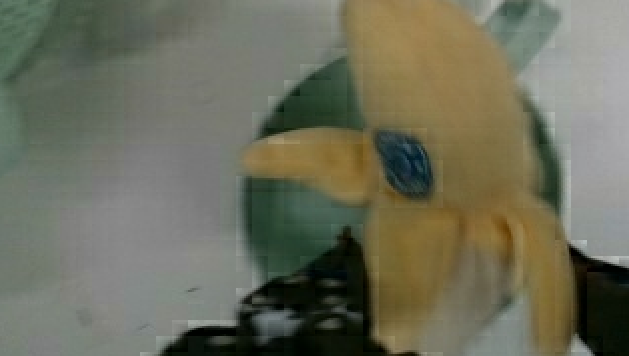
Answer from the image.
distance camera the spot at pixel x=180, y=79 I'd say 30.6 centimetres.
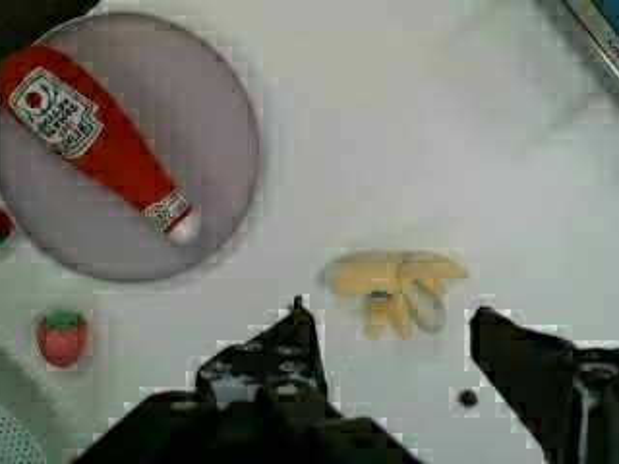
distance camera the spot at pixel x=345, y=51 I'd say 54.5 centimetres.
